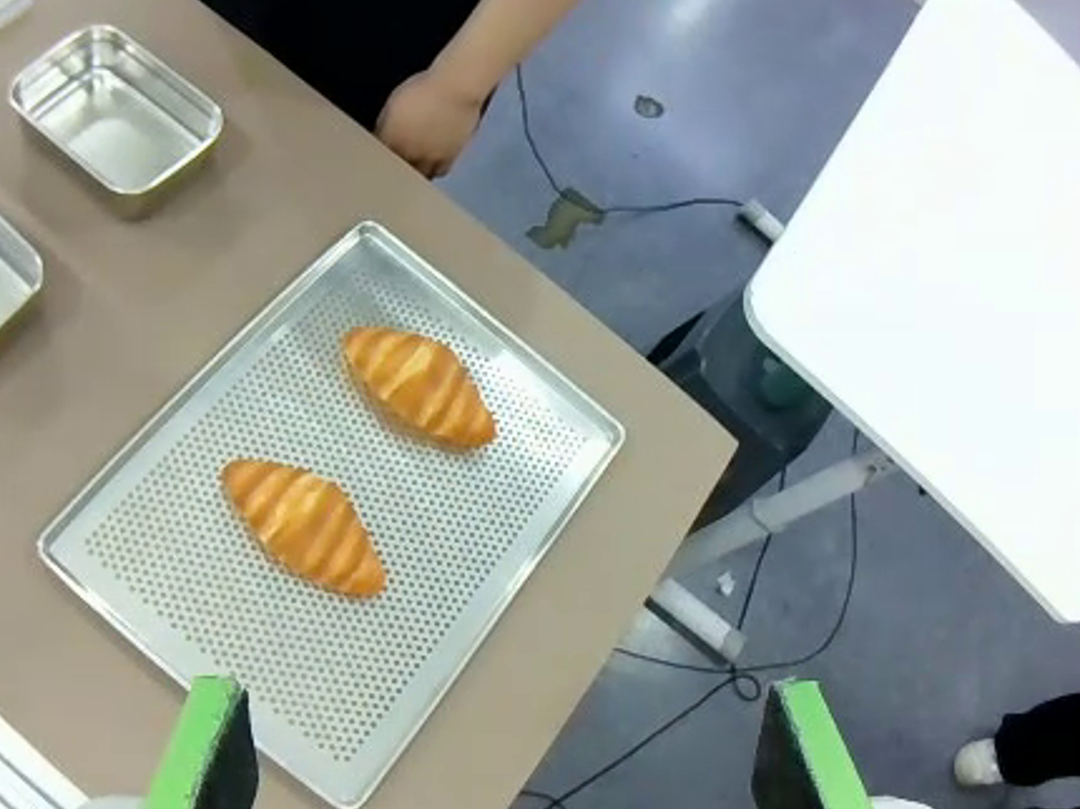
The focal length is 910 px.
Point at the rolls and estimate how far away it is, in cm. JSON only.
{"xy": [302, 526], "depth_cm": 64.9}
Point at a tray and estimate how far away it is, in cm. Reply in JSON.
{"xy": [463, 566], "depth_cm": 72.6}
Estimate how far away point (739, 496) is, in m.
1.594
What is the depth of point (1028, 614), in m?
2.071
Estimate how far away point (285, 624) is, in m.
0.662
